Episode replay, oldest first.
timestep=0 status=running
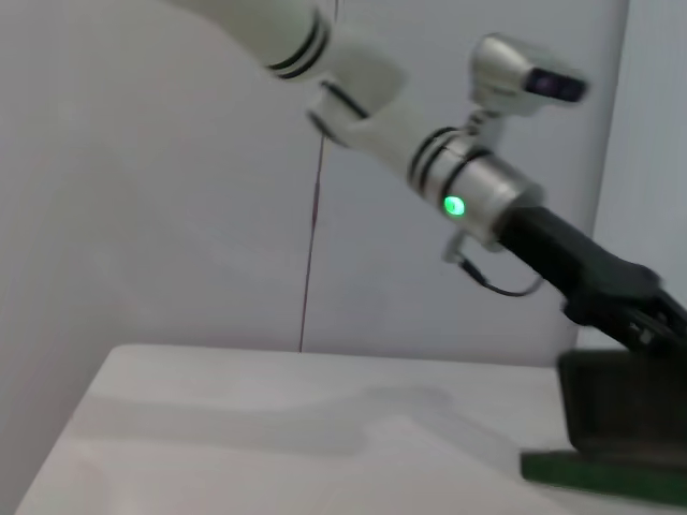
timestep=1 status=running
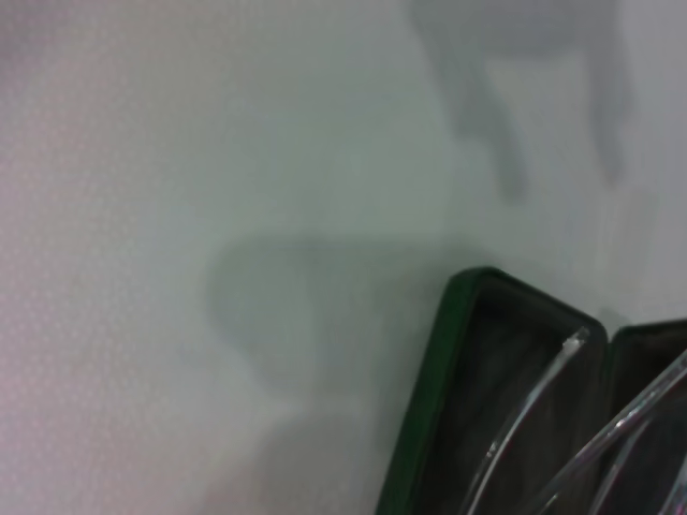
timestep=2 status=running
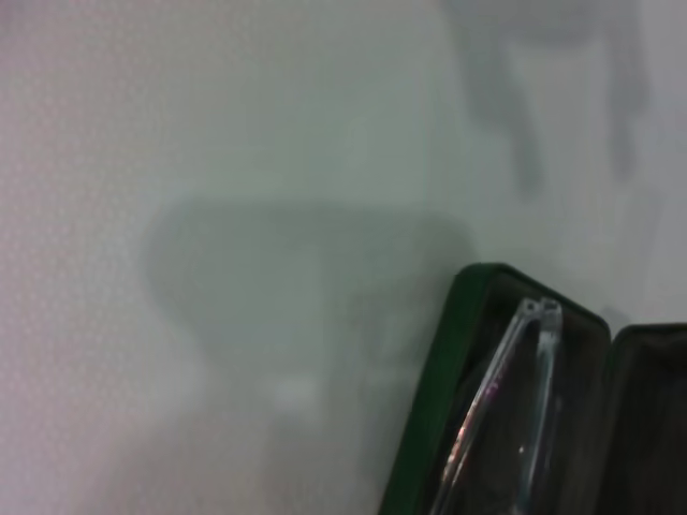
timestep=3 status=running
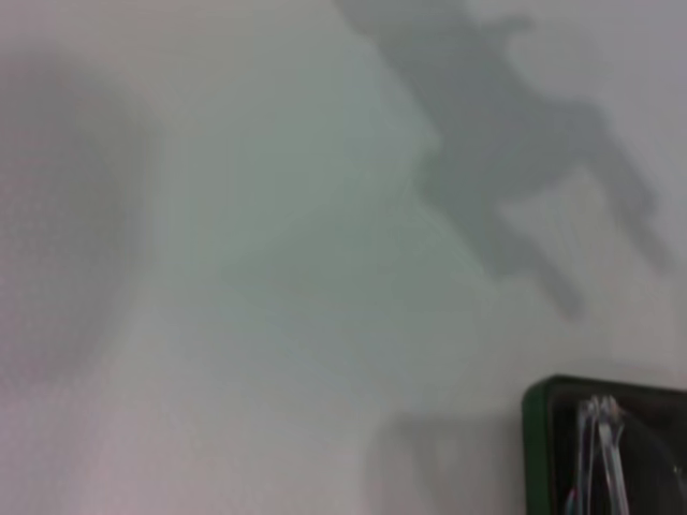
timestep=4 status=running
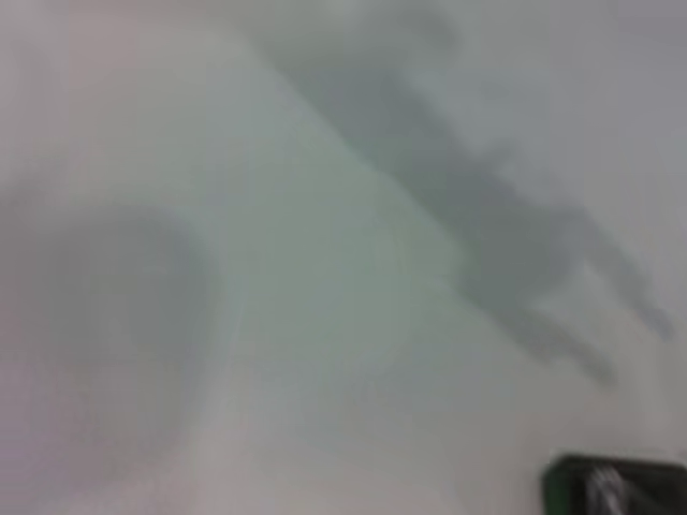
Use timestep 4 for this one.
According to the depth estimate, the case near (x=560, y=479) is 251 mm from the camera.
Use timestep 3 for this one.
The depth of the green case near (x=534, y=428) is 199 mm.
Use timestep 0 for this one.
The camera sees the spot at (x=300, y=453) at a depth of 559 mm.
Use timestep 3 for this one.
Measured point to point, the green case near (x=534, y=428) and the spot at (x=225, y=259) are 107 mm apart.
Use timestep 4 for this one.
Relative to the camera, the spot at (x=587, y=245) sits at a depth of 329 mm.
